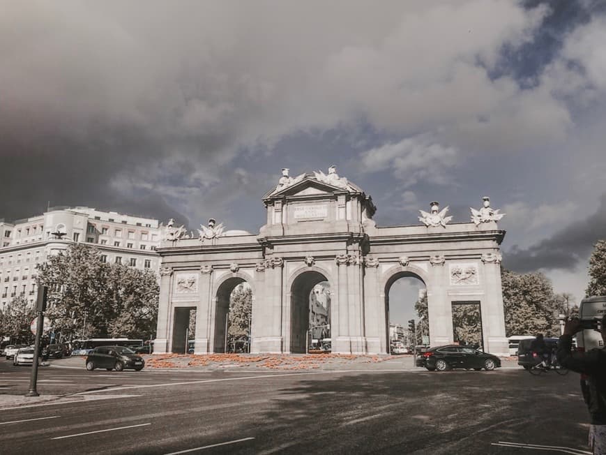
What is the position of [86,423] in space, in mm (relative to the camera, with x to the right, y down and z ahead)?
(-5074, 4610, 11394)

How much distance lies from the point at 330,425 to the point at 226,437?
248cm

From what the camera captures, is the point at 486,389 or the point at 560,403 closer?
the point at 560,403

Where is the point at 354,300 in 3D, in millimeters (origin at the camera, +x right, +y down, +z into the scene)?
(4941, 6988, 46502)

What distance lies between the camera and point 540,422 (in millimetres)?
11229

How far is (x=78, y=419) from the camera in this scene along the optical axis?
39.8 feet

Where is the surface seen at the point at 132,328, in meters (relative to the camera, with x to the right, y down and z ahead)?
(-23.92, 14.12, 67.98)

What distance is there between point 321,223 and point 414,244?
9539 mm

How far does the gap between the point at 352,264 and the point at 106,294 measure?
3789cm

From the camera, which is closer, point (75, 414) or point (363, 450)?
point (363, 450)

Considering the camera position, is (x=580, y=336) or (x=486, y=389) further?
(x=580, y=336)

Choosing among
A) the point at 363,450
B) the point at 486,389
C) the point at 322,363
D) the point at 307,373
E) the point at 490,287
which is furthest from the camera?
the point at 490,287

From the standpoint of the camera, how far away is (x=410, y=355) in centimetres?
4922

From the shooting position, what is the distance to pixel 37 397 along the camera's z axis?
16601 millimetres

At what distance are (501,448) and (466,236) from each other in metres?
40.2

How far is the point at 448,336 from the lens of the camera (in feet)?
149

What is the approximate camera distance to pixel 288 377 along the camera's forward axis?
25.1m

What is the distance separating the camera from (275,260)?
49.4 metres

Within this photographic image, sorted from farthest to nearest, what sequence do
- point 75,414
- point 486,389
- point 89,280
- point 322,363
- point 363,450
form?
point 89,280 > point 322,363 > point 486,389 > point 75,414 > point 363,450

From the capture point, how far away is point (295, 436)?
31.8 feet

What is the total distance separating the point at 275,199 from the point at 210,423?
134 ft

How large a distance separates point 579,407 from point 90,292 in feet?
210

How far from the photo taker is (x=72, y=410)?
1375 centimetres
